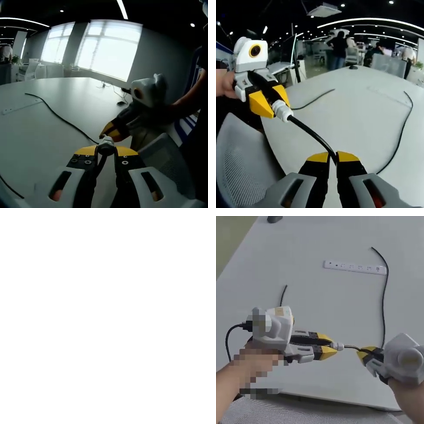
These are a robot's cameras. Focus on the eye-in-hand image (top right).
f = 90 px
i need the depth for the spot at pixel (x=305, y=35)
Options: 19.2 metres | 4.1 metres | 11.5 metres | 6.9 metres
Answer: 4.1 metres
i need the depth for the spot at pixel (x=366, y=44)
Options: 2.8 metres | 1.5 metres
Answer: 2.8 metres
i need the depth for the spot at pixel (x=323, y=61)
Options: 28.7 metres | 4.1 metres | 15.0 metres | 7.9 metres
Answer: 4.1 metres
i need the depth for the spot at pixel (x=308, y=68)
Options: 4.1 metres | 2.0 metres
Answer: 4.1 metres
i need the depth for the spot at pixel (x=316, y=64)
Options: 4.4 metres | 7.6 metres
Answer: 4.4 metres
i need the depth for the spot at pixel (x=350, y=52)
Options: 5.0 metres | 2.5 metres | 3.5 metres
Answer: 2.5 metres
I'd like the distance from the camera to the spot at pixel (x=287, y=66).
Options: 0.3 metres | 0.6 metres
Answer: 0.6 metres
